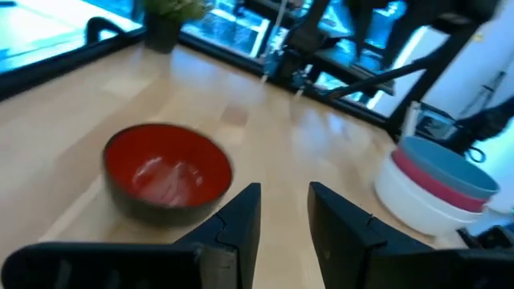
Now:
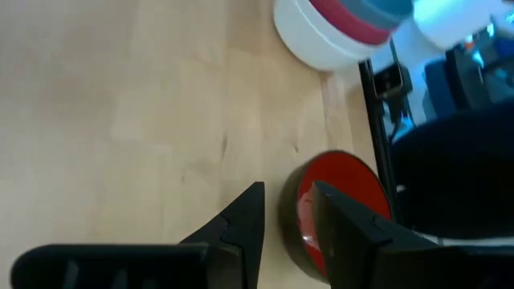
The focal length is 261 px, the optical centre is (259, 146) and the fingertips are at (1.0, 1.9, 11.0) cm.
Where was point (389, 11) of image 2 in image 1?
[477, 185]
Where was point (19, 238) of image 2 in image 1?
out of view
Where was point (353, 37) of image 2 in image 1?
[453, 204]
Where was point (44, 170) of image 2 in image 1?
out of view
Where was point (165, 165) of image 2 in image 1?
out of view
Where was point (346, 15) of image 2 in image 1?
[442, 189]
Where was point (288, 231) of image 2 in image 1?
out of view
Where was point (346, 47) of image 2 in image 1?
[449, 212]
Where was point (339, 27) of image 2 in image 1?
[438, 196]
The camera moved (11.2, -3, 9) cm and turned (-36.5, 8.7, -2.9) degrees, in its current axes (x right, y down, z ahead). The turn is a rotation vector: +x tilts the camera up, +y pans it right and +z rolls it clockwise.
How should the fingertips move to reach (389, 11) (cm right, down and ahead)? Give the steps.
Same point in image 1: (477, 185)
Lens distortion: small
With the camera's turn undone = (477, 185) rotated by (36.5, -8.7, 2.9) degrees = (436, 23)
Parallax in x = 436 - 389 = 47 px
Pixels from centre = 436 - 259 = 177 px
Depth = (focal length × move right - pixels from centre × move ahead) / parallax = (261 × 11.2 - 177 × 9) / 47 = (2923.2 - 1593) / 47 = 1330.2 / 47 = 28.3 cm
Right of the camera ≈ 14.4 cm
Down from the camera ≈ -14.9 cm
From the fingertips = (right, down, depth) - fingertips = (14.4, -14.9, 28.3) - (1.0, 1.9, 11.0) = (13.4, -16.8, 17.3) cm
Would the fingertips close on that exact spot? no
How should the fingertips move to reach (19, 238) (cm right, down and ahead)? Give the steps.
Same point in image 1: out of view, so can't triangulate
Depth by eye ≈ 16.6 cm
Right of the camera ≈ -15.5 cm
Down from the camera ≈ 5.9 cm
From the fingertips = (right, down, depth) - fingertips = (-15.5, 5.9, 16.6) - (1.0, 1.9, 11.0) = (-16.5, 4.0, 5.6) cm
Would the fingertips close on that exact spot? no
